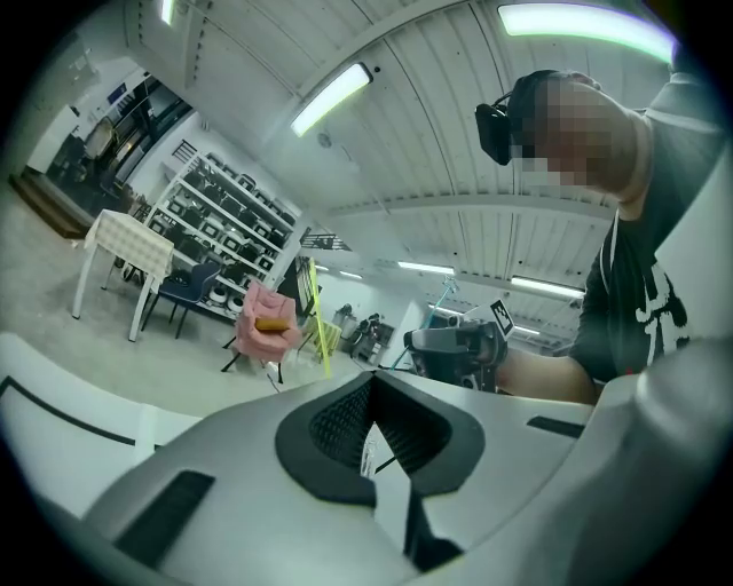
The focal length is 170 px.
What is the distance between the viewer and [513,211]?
154.0cm

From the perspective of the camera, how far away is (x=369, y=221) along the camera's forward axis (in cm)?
344.2

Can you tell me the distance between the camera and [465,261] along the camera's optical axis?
126.39 inches

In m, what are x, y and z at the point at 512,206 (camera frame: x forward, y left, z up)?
(1.494, -1.600, 0.942)

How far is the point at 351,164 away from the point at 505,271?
10.608ft

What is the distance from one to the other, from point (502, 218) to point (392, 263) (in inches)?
125.78

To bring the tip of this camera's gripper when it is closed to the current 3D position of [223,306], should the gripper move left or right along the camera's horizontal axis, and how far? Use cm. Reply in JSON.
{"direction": "left", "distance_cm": 221.2}

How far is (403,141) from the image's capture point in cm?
159.4

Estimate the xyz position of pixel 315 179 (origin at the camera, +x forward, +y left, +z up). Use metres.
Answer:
(2.788, 0.982, 2.055)

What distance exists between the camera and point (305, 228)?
3296 millimetres

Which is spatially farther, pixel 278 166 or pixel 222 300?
pixel 278 166

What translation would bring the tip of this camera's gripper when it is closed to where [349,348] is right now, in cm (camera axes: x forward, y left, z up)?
(526.4, 62.2, -180.4)

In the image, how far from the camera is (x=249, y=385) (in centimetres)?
130.1

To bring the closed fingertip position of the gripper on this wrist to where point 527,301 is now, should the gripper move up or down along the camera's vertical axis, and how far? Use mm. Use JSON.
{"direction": "down", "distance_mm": 203}

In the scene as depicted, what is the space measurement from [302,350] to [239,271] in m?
1.891

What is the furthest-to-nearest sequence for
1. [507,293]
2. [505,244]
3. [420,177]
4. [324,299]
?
1. [324,299]
2. [507,293]
3. [505,244]
4. [420,177]

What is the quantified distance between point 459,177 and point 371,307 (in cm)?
427.8

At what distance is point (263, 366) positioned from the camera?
177.5cm

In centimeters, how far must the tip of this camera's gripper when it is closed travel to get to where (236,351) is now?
232.7

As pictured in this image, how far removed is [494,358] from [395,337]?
16.829 ft

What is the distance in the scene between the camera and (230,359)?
1.477 meters

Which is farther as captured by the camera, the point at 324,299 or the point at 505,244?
the point at 324,299

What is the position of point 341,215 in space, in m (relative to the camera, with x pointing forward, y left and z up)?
(3.323, 0.550, 1.522)

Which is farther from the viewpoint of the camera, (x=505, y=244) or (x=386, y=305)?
(x=386, y=305)

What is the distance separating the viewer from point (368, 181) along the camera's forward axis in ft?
7.955

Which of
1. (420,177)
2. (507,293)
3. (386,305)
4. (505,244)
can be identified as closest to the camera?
(420,177)

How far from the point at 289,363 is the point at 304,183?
329.3 cm
